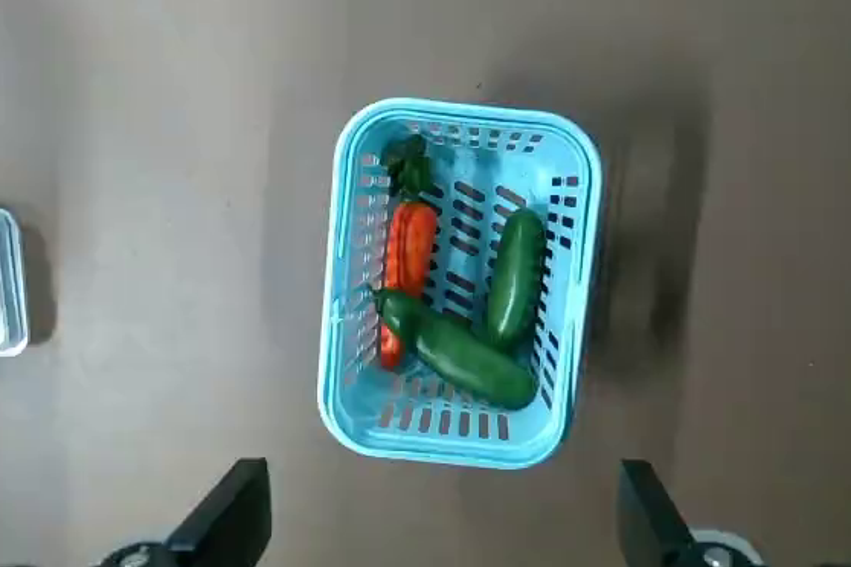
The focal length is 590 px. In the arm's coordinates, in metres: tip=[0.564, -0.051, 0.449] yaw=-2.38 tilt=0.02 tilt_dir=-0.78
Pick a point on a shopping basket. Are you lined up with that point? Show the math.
Shopping basket: at (449, 281)
Where the gripper would land: (474, 270)
Offset right in the image ≈ -0.025 m
Offset up in the image ≈ -0.011 m
Image right, in the arm's axes = (cos(yaw), sin(yaw)) = (cos(-2.38), sin(-2.38)) = (-0.724, -0.690)
Image up, in the arm's axes = (-sin(yaw), cos(yaw)) = (0.690, -0.724)
Move = offset right × image right + offset up × image up = -0.025 × (-0.724, -0.690) + (-0.011) × (0.690, -0.724) = (0.011, 0.025) m
Target = tip + move = (0.564, -0.051) + (0.011, 0.025) = (0.575, -0.026) m
Length of the move = √(0.011² + 0.025²) = 0.027 m
Lined up (within 0.02 m)? 0.027 ≥ 0.02, so no
